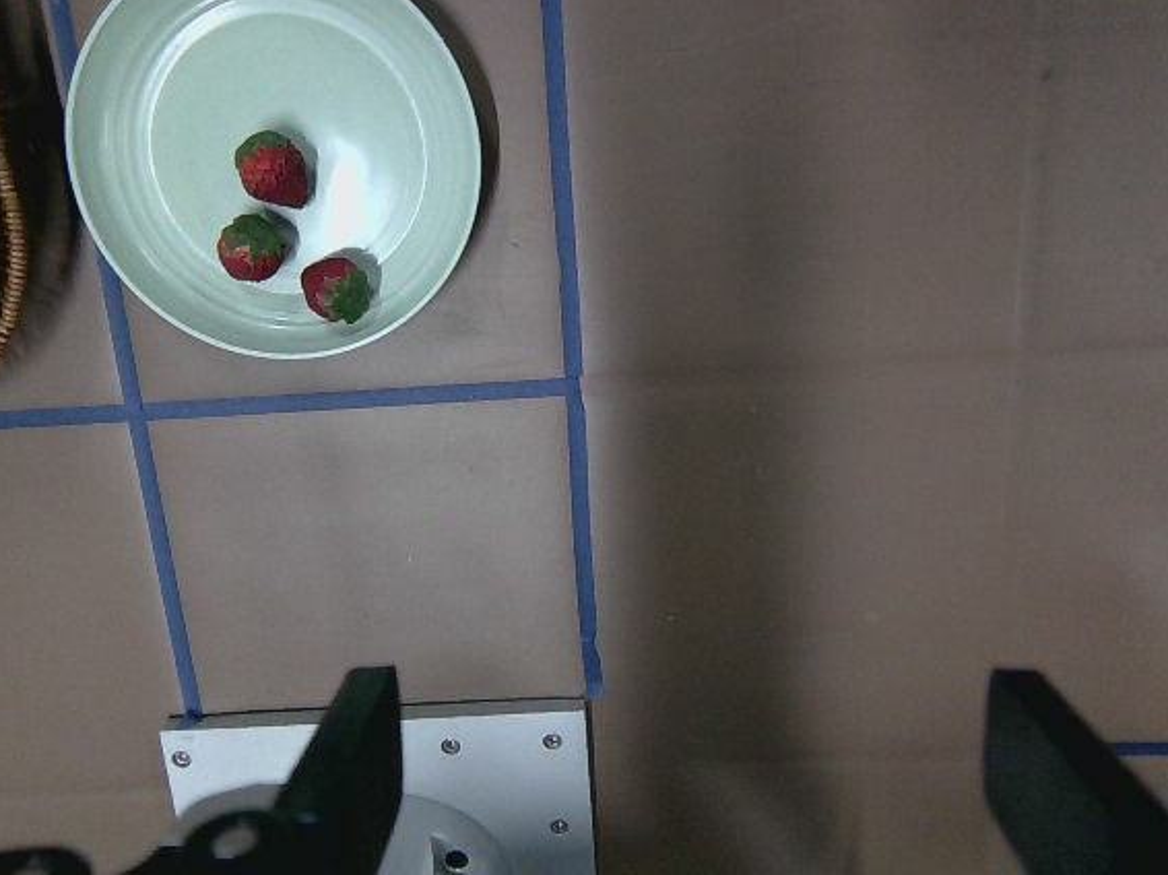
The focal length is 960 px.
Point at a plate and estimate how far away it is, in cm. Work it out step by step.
Location: (246, 34)
Edge pixels: (67, 147), (479, 147)
Span in pixels = 479 − 67 = 412 px
Actual span ≈ 19.9 cm
Depth = focal length × actual span ÷ span in pixels = 960 × 19.9 ÷ 412 = 46.4 cm
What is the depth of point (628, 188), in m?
0.494
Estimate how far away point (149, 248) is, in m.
0.485
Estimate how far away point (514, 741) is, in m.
0.567
